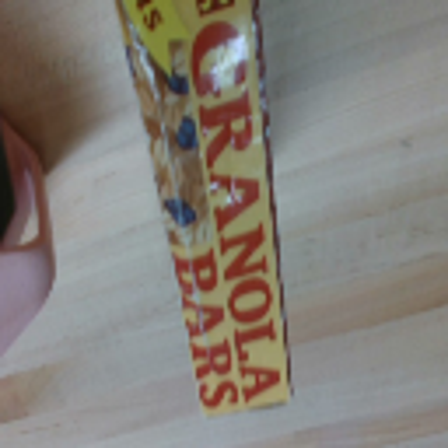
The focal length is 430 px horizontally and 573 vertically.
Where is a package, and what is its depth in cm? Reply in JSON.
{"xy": [197, 64], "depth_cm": 11.2}
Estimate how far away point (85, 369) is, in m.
0.323
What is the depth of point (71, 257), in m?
0.283
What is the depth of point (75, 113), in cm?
24.4
